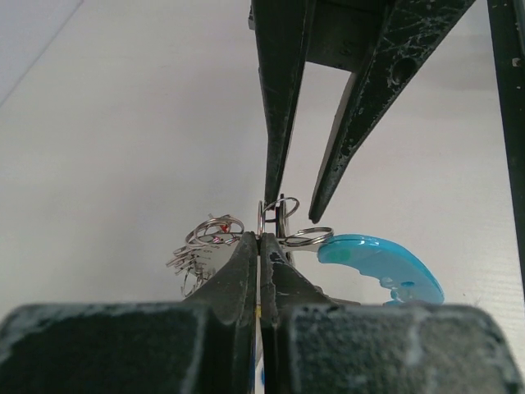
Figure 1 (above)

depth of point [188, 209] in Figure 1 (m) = 0.389
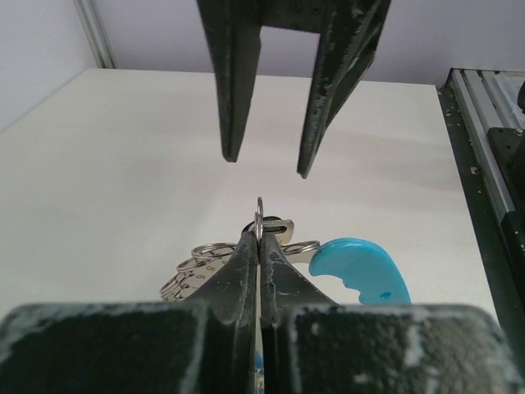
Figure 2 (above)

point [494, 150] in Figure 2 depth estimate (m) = 0.466
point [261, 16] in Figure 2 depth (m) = 0.183
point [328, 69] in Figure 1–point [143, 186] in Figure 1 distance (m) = 0.275
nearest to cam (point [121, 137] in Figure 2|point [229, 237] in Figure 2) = point [229, 237] in Figure 2
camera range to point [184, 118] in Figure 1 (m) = 0.465
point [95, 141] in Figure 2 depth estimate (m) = 0.550
